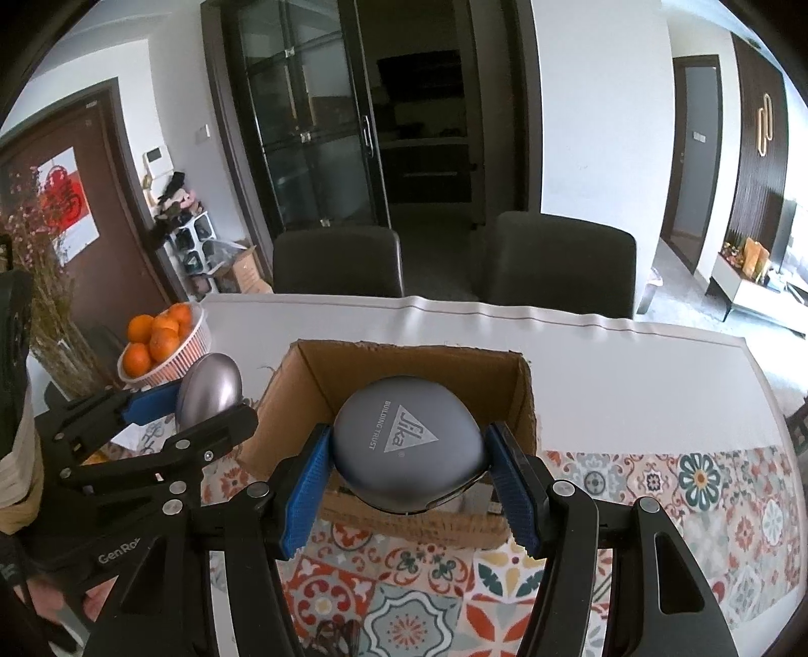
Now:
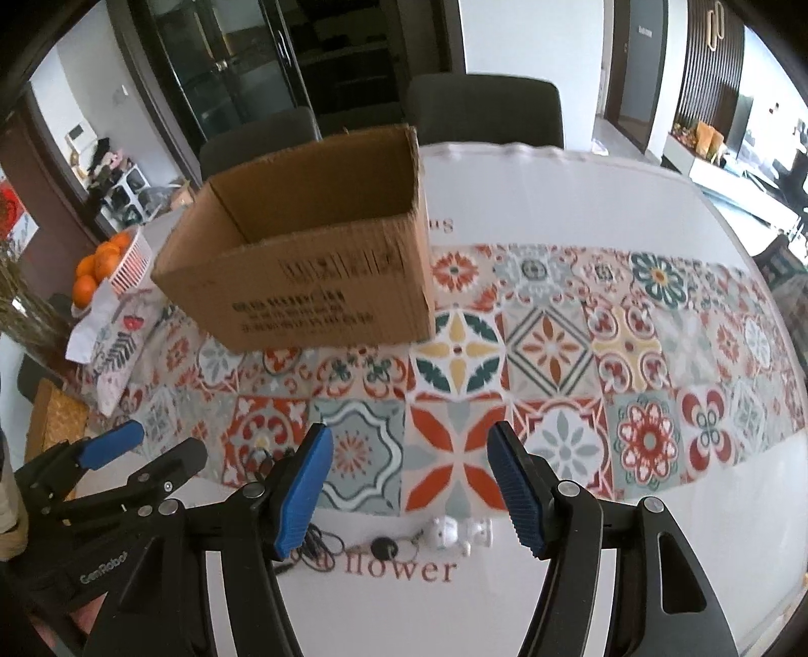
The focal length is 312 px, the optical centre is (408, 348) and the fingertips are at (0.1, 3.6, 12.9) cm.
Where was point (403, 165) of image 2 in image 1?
[507, 383]
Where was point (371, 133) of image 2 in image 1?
[482, 350]
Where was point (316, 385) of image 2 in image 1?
[383, 571]
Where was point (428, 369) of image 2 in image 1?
[487, 574]
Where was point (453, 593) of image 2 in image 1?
out of view
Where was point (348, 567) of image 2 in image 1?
out of view
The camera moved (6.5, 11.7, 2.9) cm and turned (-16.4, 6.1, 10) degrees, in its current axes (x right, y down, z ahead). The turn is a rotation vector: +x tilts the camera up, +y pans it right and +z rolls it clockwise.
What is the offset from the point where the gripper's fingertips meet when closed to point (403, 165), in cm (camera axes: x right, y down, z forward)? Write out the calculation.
Same point in image 1: (507, 383)
Lens distortion: too large to triangulate
Estimated depth ≈ 26.9 cm
Right of the camera ≈ -0.5 cm
Down from the camera ≈ -17.9 cm
From the fingertips = (right, down, depth) − fingertips = (-0.5, -17.9, 26.9) − (0.1, 3.6, 12.9) = (-0.6, -21.5, 14.0) cm
Between the fingers? no
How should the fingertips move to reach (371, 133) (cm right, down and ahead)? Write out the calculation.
Same point in image 1: (482, 350)
Lens distortion: too large to triangulate
Estimated depth ≈ 23.7 cm
Right of the camera ≈ -3.4 cm
Down from the camera ≈ -19.8 cm
From the fingertips = (right, down, depth) − fingertips = (-3.4, -19.8, 23.7) − (0.1, 3.6, 12.9) = (-3.5, -23.4, 10.8) cm
Between the fingers? no
